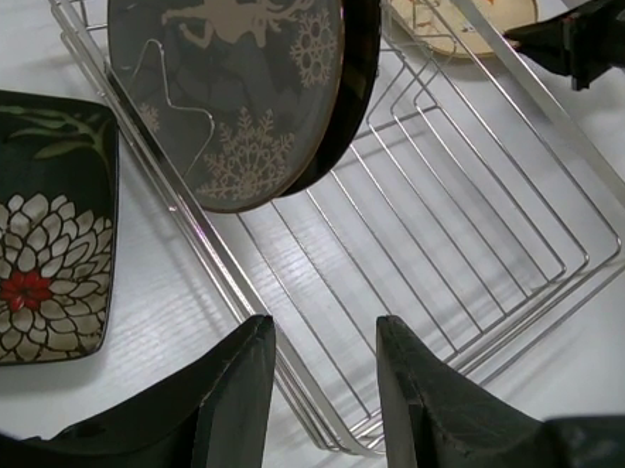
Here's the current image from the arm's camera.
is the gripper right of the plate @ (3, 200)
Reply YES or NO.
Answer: YES
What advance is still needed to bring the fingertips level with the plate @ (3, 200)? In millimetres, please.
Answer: Still 181 mm.
